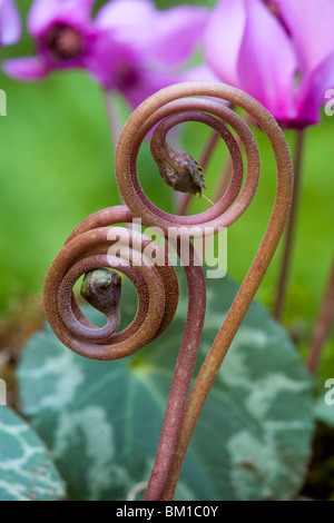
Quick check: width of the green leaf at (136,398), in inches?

2.0 inches

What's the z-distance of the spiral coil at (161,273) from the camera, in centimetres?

12.3 centimetres

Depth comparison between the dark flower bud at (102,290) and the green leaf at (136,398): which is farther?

the green leaf

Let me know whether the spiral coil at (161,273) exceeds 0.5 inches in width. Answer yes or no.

yes

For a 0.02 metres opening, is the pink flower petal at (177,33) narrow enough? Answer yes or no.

yes

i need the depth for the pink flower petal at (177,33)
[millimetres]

200 millimetres

